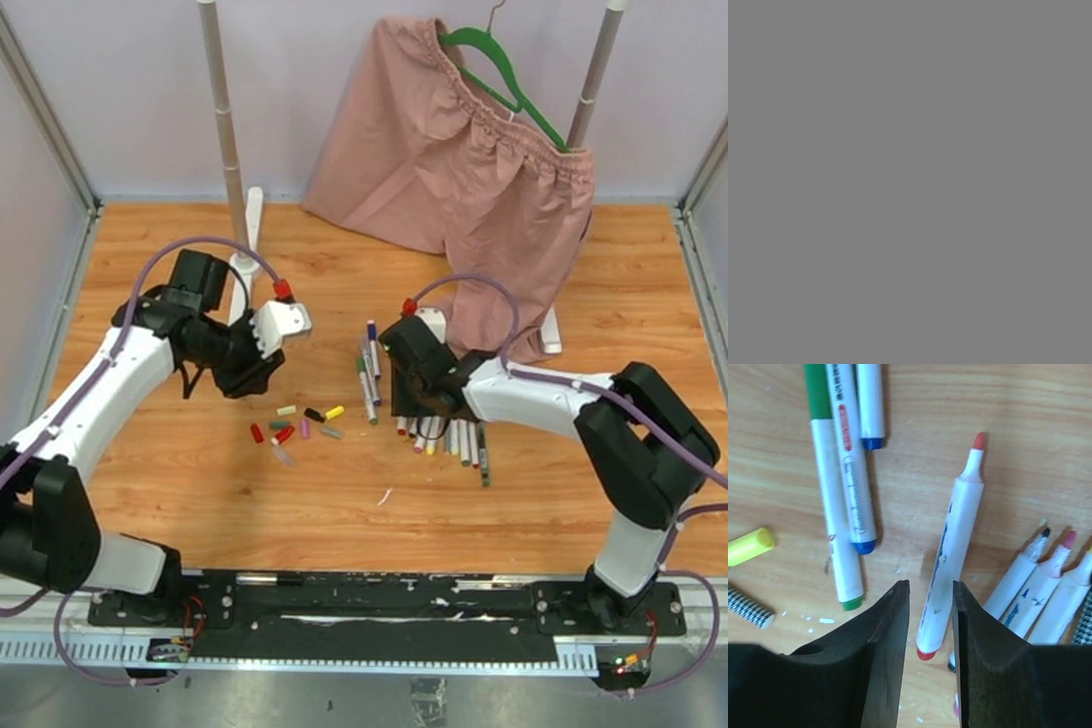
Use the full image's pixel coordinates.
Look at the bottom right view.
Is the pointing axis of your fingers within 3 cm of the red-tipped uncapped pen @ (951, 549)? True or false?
true

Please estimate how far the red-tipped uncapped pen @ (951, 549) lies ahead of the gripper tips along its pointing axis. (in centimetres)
1.6 cm from the fingertips.

